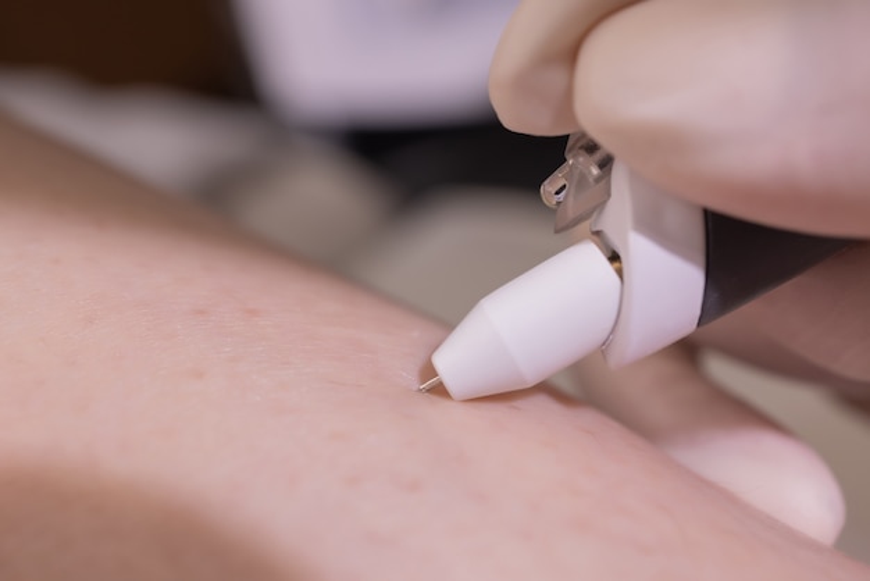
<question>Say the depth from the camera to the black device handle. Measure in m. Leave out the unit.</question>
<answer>0.154</answer>
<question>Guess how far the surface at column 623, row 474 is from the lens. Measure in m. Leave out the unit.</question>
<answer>0.161</answer>
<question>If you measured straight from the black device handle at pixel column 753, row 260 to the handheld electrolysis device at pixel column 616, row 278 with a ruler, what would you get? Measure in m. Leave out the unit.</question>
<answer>0.015</answer>
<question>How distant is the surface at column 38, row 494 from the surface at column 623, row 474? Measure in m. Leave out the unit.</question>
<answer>0.062</answer>
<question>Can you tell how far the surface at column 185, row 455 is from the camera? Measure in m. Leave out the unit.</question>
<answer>0.152</answer>
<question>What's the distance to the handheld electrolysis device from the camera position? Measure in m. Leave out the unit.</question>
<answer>0.154</answer>
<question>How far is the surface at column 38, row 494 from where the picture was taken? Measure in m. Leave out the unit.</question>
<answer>0.147</answer>
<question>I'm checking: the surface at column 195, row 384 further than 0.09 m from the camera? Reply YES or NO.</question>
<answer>YES</answer>
